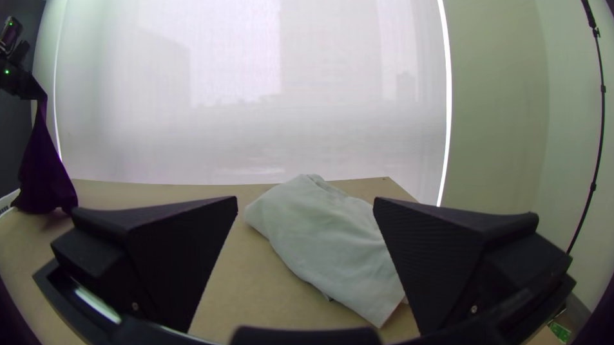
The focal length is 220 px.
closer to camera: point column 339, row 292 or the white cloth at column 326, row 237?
point column 339, row 292
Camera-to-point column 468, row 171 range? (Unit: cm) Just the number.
74.4
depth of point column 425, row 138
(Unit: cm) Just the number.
68.7
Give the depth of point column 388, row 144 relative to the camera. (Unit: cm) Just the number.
68.4
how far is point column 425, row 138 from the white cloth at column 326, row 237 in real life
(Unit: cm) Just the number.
59.6
